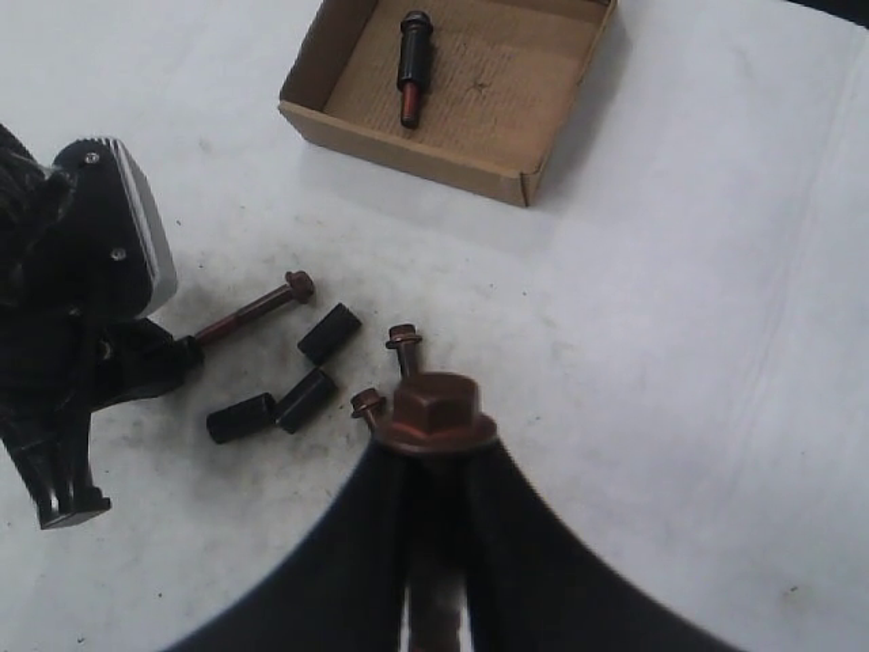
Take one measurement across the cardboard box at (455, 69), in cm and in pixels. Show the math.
Physical size ≈ 16.1 cm
Opposite edges: (309, 26), (571, 104)
Apparent size = √((571 − 309)² + (104 − 26)²) = 273 px
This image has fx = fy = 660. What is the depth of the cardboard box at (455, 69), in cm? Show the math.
Depth = focal length × physical size / apparent size = 660 × 16.1 / 273 = 38.9 cm
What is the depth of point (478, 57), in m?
0.412
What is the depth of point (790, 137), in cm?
35.9
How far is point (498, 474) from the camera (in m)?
0.098
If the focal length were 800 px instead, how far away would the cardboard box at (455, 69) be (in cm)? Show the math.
Depth = focal length × physical size / apparent size = 800 × 16.1 / 273 = 47.2 cm
